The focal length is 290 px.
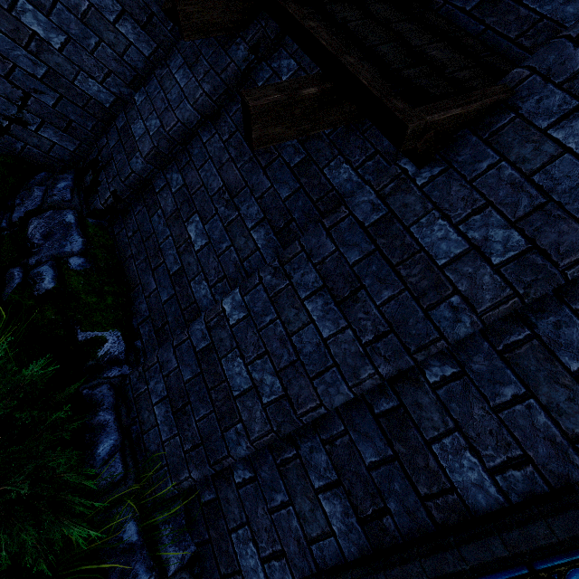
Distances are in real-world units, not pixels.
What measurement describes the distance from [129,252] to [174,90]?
174 centimetres

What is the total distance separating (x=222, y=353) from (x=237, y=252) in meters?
0.85

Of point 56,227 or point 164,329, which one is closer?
point 164,329

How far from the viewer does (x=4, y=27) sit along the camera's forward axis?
261 cm

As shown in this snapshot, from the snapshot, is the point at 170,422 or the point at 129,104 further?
the point at 129,104

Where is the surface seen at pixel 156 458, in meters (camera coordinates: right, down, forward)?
(-1.00, 1.26, 2.16)

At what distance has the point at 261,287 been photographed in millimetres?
2000

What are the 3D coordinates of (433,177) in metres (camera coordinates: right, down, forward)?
(0.80, -0.62, 1.60)

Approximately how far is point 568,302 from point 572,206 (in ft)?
1.50

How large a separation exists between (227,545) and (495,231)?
2568mm

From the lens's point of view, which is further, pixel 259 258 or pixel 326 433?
pixel 259 258

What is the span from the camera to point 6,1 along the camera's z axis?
2.50 m

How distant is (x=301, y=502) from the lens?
1818 millimetres

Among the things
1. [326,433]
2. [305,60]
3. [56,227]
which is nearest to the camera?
[326,433]

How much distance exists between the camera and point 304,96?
1.71 m

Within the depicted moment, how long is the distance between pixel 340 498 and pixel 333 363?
0.82 meters

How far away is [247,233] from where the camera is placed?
2426 millimetres

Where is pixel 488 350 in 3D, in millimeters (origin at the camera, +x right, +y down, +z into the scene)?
(1046, 320, 1518)

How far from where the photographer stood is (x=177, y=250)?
2.79 m

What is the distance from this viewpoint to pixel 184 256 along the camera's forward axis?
2.74 m

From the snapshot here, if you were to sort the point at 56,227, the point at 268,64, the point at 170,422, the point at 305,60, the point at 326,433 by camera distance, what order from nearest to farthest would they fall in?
the point at 326,433 → the point at 170,422 → the point at 305,60 → the point at 268,64 → the point at 56,227

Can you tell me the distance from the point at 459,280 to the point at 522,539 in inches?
45.2

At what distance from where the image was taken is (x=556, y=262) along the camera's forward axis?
4.22ft
